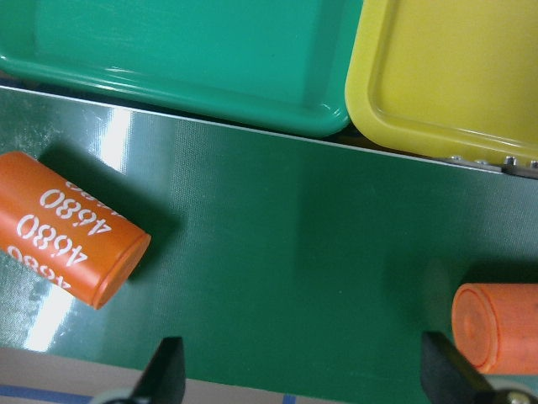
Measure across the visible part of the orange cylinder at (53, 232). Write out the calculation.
Actual size ≈ 4.4 cm
Opposite edges: (30, 267), (82, 190)
Apparent size = √((82 - 30)² + (267 - 190)²) = 93 px
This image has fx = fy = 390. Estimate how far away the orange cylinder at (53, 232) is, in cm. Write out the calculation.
Distance from the camera = focal length × actual size / apparent size = 390 × 4.4 / 93 = 18.5 cm
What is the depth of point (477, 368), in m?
0.196
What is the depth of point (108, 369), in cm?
30.9
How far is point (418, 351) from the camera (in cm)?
22.6
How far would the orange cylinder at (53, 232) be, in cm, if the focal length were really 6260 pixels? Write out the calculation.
Distance from the camera = focal length × actual size / apparent size = 6260 × 4.4 / 93 = 296.2 cm
